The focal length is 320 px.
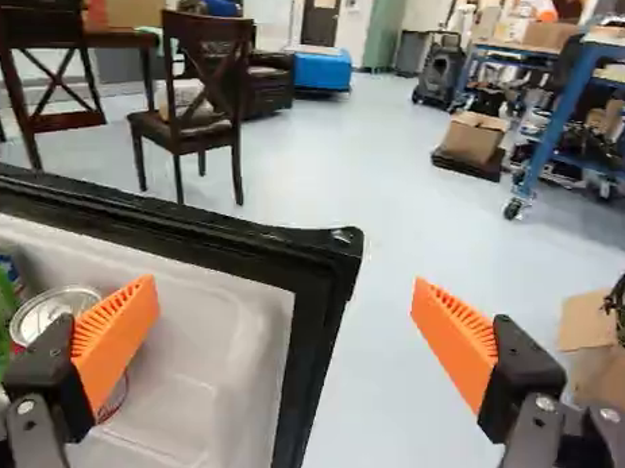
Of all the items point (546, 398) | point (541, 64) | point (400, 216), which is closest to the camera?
point (546, 398)

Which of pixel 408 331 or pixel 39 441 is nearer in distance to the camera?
pixel 39 441

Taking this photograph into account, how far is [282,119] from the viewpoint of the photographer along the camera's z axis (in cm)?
323.8

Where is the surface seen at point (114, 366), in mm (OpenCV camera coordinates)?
(-83, 55, 132)

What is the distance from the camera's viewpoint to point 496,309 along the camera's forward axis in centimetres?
134.1

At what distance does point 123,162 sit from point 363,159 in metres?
1.723

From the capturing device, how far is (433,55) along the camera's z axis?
4.165 m

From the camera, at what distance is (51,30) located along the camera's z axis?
146.0 cm

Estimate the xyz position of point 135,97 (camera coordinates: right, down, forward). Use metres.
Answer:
(-1.943, -1.495, 3.303)

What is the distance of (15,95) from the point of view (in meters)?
1.407

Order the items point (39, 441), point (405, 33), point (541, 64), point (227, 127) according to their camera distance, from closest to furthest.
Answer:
point (39, 441) → point (227, 127) → point (541, 64) → point (405, 33)

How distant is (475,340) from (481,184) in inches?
102.45

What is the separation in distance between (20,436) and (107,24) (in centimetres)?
256.8

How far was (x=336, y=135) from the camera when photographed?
117.38 inches

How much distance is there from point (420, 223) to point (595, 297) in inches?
32.98

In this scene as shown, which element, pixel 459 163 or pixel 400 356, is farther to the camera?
pixel 459 163

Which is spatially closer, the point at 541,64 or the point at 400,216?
the point at 400,216

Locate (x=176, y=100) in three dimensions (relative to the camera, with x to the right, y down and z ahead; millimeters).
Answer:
(-588, -575, 1312)

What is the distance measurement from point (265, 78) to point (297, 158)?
101.0cm

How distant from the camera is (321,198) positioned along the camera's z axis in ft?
6.275

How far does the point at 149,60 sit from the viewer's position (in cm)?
245.1

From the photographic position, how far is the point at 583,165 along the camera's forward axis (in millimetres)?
1796

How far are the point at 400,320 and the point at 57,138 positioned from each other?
8.466 ft
